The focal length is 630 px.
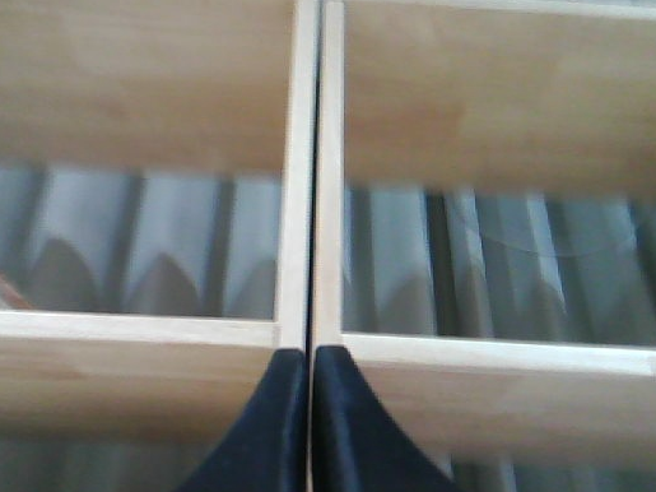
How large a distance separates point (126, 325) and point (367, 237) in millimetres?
569

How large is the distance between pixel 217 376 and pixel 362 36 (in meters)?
0.310

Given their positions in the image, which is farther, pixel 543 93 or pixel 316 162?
pixel 543 93

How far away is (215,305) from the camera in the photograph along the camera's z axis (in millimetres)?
792

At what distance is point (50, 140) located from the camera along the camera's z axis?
632mm

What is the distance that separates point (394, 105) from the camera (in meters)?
0.590

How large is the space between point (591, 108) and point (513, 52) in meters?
0.104

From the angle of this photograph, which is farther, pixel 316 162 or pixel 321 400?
pixel 316 162

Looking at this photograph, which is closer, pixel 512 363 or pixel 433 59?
pixel 512 363

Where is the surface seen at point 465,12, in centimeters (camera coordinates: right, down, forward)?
(11.5, -19.5, 52.7)

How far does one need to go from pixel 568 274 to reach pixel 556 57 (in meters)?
0.392

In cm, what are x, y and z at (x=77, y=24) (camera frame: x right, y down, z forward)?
(-21.6, -19.1, 53.5)

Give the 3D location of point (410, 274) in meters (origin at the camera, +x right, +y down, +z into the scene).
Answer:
(0.108, 0.037, 0.824)

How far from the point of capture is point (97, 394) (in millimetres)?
440

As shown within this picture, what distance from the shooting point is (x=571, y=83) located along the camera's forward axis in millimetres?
573

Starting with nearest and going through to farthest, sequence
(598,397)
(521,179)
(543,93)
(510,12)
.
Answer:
(598,397)
(510,12)
(543,93)
(521,179)

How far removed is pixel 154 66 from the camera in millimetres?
518

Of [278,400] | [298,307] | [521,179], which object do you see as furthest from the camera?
[521,179]

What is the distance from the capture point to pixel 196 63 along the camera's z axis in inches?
20.08

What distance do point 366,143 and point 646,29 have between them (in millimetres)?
265

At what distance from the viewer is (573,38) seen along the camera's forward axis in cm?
53.7

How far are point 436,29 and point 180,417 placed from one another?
385mm

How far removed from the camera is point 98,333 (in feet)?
1.123
